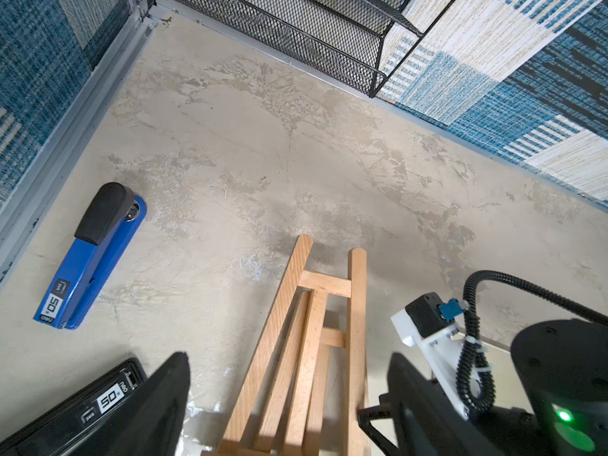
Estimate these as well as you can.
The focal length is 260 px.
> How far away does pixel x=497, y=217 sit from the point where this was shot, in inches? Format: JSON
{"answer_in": 20.8}
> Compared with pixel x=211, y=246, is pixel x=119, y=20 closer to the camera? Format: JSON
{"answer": false}
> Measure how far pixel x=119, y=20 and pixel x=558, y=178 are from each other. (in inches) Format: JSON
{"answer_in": 38.4}
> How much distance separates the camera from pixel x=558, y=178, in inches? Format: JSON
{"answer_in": 25.2}
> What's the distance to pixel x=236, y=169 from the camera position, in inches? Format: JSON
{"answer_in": 14.7}
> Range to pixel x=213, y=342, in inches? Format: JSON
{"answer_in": 12.1}
